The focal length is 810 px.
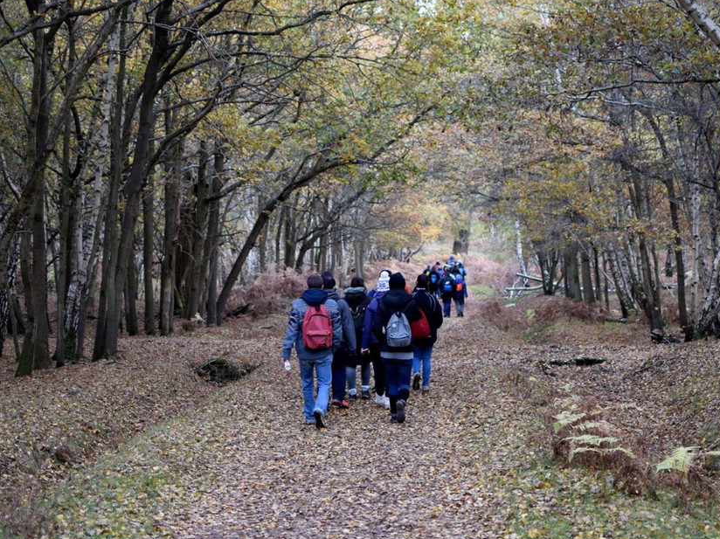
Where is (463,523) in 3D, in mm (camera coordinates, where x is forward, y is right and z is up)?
(7153, 914, -2243)

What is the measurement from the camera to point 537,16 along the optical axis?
23.1m

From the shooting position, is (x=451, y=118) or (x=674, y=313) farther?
(x=674, y=313)

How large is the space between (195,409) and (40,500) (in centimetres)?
571

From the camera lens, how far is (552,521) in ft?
21.7

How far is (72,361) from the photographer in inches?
636

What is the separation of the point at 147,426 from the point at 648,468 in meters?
6.87

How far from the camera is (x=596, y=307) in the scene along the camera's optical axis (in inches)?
1187

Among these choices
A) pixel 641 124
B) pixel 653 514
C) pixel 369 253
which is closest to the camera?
pixel 653 514

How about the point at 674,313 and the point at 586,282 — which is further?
the point at 586,282

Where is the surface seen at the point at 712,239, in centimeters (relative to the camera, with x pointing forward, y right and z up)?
(1931, 843, 71)

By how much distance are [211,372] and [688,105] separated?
10.8 meters

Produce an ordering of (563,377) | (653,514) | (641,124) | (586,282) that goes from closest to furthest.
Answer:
1. (653,514)
2. (563,377)
3. (641,124)
4. (586,282)

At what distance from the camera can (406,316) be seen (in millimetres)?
11691

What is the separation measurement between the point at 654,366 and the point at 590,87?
534 cm

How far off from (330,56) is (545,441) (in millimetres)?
8604

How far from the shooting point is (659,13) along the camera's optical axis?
42.5ft

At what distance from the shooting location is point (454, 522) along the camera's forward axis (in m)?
7.20

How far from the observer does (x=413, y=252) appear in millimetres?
68129

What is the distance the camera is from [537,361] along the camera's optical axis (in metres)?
16.5

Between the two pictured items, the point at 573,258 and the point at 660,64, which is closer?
the point at 660,64

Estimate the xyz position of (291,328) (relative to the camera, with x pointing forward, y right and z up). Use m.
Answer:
(11.25, -0.95, -0.81)

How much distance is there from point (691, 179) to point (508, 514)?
10.3 m
